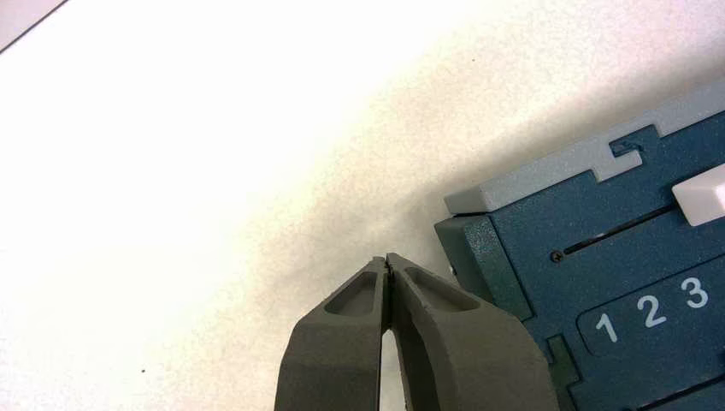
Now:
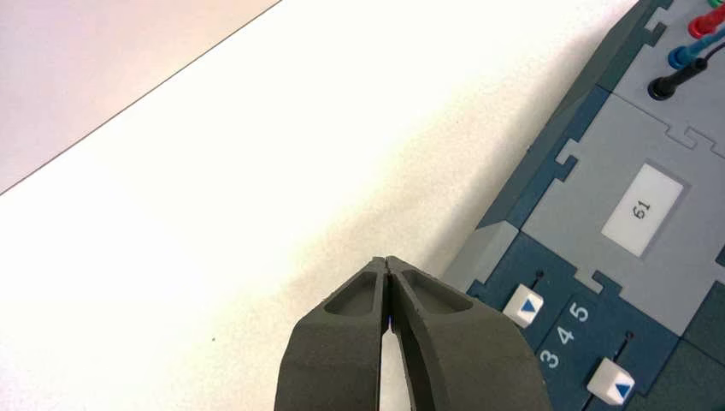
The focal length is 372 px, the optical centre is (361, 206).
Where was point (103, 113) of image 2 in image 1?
out of view
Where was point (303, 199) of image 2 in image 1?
[257, 177]
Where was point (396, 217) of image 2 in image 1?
[387, 200]
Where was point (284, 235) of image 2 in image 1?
[232, 229]
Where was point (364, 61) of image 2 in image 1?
out of view
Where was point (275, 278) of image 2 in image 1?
[223, 288]
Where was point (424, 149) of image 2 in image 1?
[425, 101]
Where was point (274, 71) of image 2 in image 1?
out of view
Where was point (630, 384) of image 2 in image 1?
out of view
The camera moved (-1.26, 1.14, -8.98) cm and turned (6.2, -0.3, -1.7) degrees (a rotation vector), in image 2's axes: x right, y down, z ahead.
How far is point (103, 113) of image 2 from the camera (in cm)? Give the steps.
Match in image 1: out of view, so can't triangulate
Estimated depth ≈ 32.9 cm
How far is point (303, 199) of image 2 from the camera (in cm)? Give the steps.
Match in image 1: (257, 177)
Lens distortion: small
With the camera's turn undone = (257, 177) rotated by (-6.2, 0.3, 1.7) degrees = (260, 214)
Parallax in x = 260 - 303 = -43 px
Pixels from centre = 260 - 361 = -101 px
Depth = (focal length × move right - pixels from centre × move ahead) / parallax = (372 × (-1.26) - (-101) × (-8.98)) / (-43) = (-468.72 - 906.98) / (-43) = -1375.7 / (-43) = 32.0 cm
